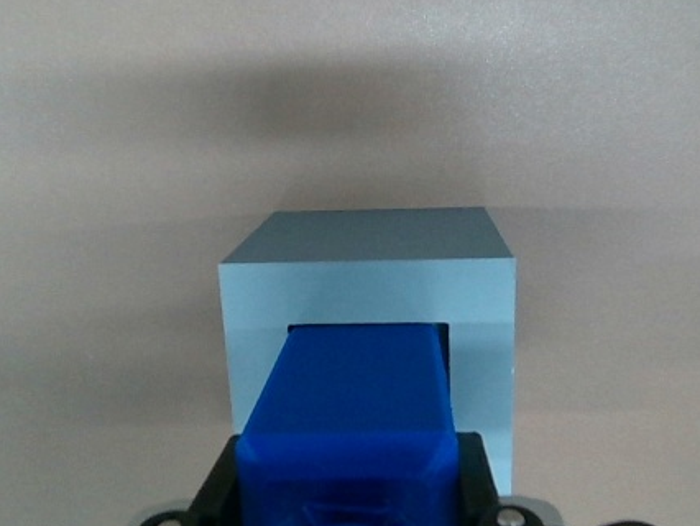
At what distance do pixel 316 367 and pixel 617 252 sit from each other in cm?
15.5

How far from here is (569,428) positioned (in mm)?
287

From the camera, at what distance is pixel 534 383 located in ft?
0.93

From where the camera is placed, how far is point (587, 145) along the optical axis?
0.829 ft

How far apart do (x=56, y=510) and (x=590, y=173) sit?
0.29 metres

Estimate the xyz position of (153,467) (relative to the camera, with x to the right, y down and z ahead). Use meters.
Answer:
(-0.092, 0.096, 0.311)

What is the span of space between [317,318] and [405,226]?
5.6 centimetres

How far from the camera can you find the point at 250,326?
0.667ft

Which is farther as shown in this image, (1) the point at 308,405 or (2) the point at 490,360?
(2) the point at 490,360

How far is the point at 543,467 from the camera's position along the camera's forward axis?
294 millimetres

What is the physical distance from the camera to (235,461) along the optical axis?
13.7cm

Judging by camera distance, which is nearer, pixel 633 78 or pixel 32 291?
pixel 633 78

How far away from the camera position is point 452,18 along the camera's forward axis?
245 mm

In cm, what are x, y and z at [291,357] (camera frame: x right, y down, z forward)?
(-1.6, 2.6, 18.2)

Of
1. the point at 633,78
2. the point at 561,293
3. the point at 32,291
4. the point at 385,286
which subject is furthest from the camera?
the point at 32,291

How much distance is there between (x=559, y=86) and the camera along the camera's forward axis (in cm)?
24.7

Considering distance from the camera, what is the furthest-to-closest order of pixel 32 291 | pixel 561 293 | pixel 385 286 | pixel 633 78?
pixel 32 291
pixel 561 293
pixel 633 78
pixel 385 286

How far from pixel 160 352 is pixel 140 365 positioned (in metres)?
0.01

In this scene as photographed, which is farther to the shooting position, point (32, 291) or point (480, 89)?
point (32, 291)

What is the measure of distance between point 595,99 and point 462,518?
0.19m

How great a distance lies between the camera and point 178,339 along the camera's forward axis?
0.958 ft

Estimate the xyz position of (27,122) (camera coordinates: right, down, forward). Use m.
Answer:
(-0.134, -0.059, 0.271)

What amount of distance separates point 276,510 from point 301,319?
0.07m
